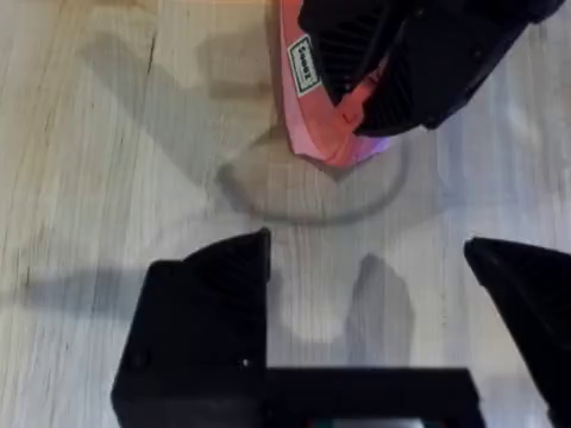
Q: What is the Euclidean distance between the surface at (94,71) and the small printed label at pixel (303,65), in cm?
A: 14.7cm
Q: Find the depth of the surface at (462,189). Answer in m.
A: 0.348m
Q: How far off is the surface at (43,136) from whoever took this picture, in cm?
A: 28.4cm
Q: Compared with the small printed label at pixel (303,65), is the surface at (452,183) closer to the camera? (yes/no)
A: no
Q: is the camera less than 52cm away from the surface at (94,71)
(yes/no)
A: yes
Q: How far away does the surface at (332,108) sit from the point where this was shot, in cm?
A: 27.6cm
